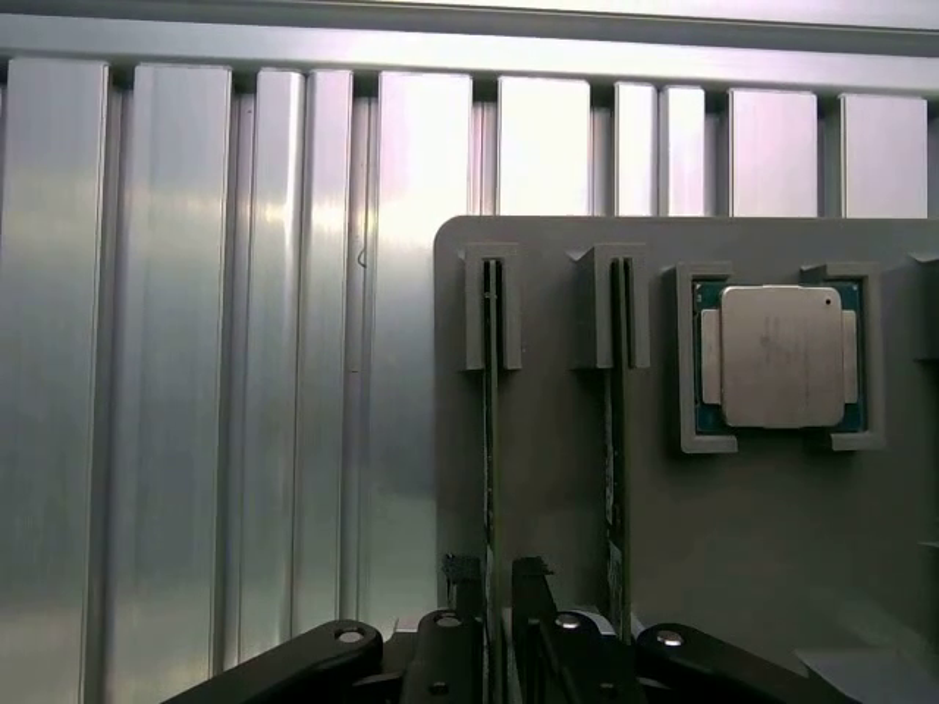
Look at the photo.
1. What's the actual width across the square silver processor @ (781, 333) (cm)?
approximately 3.9 centimetres
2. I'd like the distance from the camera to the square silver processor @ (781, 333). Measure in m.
approximately 0.173 metres
